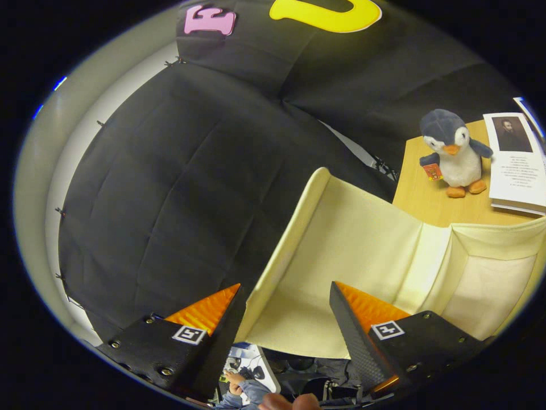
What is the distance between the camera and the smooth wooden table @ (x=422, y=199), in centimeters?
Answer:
about 40.2cm
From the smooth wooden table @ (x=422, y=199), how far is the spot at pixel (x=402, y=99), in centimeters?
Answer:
about 41.4cm
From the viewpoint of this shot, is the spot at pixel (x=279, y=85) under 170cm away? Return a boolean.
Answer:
true
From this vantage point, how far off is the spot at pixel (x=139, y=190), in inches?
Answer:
about 25.4in
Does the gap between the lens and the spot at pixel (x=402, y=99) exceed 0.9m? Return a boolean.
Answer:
false
